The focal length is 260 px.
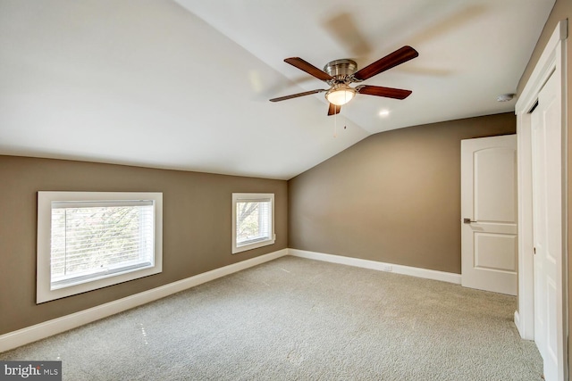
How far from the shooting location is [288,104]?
285 cm

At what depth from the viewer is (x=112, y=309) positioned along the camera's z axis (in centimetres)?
276

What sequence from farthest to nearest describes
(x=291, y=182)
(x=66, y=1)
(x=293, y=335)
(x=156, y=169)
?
(x=291, y=182) > (x=156, y=169) > (x=293, y=335) > (x=66, y=1)

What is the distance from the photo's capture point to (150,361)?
1.99 metres

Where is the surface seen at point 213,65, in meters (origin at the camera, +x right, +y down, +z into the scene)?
(-0.56, -0.96, 1.99)

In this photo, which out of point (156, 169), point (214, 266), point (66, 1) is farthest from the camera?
point (214, 266)

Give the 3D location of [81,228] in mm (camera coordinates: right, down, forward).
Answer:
(-2088, 393, 2654)

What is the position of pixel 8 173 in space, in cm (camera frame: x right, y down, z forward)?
(-233, -14, 218)

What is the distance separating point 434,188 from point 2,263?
4931 millimetres

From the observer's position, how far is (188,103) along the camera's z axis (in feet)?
7.49

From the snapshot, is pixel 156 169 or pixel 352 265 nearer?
pixel 156 169

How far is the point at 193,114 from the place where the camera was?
2.44 metres

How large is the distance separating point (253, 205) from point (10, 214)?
317cm

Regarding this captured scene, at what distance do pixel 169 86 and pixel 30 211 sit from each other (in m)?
1.68

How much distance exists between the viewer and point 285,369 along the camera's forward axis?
1.92m

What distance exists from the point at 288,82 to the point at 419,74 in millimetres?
1190

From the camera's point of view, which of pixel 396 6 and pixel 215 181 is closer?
pixel 396 6

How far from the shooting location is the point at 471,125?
3627 millimetres

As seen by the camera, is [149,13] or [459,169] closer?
[149,13]

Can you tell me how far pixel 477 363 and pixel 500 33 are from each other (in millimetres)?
2405

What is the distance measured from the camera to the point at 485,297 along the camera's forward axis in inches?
127

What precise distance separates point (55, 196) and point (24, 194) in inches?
8.1

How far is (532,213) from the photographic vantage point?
2.20 metres
